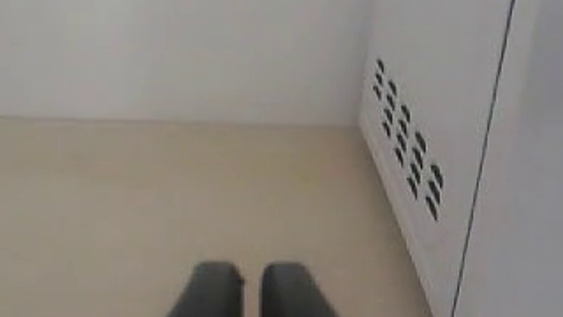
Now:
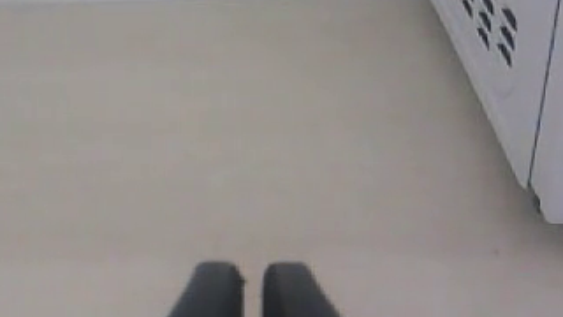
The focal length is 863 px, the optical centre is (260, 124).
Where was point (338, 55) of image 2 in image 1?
[274, 189]
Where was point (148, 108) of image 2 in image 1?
[83, 229]
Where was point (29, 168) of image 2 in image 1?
out of view
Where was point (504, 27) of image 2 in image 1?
[431, 182]
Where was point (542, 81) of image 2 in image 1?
[464, 239]
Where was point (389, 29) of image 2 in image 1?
[325, 166]
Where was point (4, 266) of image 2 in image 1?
out of view
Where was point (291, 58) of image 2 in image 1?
[228, 189]
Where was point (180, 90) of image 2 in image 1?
[116, 213]
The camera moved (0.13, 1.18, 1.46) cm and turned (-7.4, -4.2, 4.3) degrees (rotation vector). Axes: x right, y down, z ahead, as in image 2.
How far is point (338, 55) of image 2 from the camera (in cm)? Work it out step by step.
Same point in image 1: (274, 189)
Lens distortion: small
Without the rotation = (274, 189) rotated by (7.4, 4.2, -4.3) degrees = (338, 74)
Shift in y = 74 - 55 = 19 px
Pixels from centre = 74 - 124 = -50 px
Depth = (focal length × move down - pixels from centre × move ahead) / shift = (863 × 1.18 - (-50) × 1.46) / 19 = (1018.34 - (-73)) / 19 = 1091.34 / 19 = 57.4 cm
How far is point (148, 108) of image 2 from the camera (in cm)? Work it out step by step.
Same point in image 1: (83, 229)
Lens distortion: small
Without the rotation = (83, 229) rotated by (7.4, 4.2, -4.3) degrees = (153, 127)
Shift in y = 127 - 108 = 19 px
Pixels from centre = 127 - 124 = 3 px
Depth = (focal length × move down - pixels from centre × move ahead) / shift = (863 × 1.18 - 3 × 1.46) / 19 = (1018.34 - 4.38) / 19 = 1013.96 / 19 = 53.4 cm
